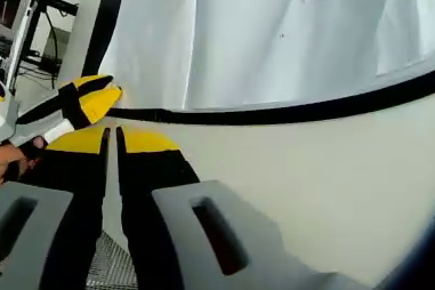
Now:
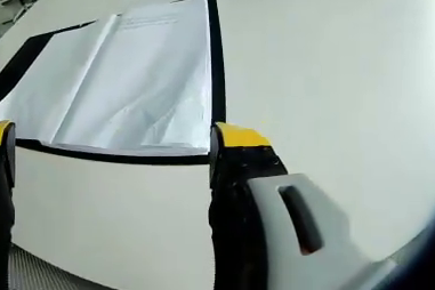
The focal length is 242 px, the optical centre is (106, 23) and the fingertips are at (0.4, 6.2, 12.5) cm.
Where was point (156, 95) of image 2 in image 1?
out of view
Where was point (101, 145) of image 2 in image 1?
[284, 95]
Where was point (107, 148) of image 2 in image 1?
[300, 98]
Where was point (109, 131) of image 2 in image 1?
[289, 59]
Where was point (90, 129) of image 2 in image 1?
[250, 67]
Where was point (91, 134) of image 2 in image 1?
[256, 76]
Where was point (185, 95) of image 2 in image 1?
out of view
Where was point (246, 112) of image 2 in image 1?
out of view
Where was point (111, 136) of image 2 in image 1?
[298, 68]
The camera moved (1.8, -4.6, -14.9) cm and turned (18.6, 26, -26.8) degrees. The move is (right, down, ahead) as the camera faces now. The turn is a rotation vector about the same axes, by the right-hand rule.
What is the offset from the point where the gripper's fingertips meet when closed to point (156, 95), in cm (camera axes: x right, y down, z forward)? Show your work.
Match in image 1: out of view, so can't triangulate
Depth by eye ≈ 26.7 cm
Right of the camera ≈ 5.8 cm
Down from the camera ≈ 8.3 cm
From the fingertips = (right, down, depth) - fingertips = (5.8, 8.3, 26.7) - (0.4, 6.2, 12.5) = (5.4, 2.1, 14.2) cm
Is that point where the fingertips would close? no
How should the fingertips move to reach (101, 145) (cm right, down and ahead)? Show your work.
Match in image 1: (284, 95)
Lens distortion: large, but it mostly cancels out here
Corrected for the turn = (284, 95) rotated by (-18.6, -26, 26.8) degrees = (104, 223)
Disparity in y = 223 - 145 = 78 px
Pixels from centre = 223 - 23 = 200 px
Depth = (focal length · move down - pixels from centre · move ahead) / disparity = (242 · (-4.6) - 200 · (-14.9)) / 78 = (-1113.2 - (-2980)) / 78 = 1866.8 / 78 = 23.9 cm
Right of the camera ≈ -0.7 cm
Down from the camera ≈ 13.2 cm
From the fingertips = (right, down, depth) - fingertips = (-0.7, 13.2, 23.9) - (0.4, 6.2, 12.5) = (-1.1, 7.0, 11.4) cm
Is that point where the fingertips would close? no
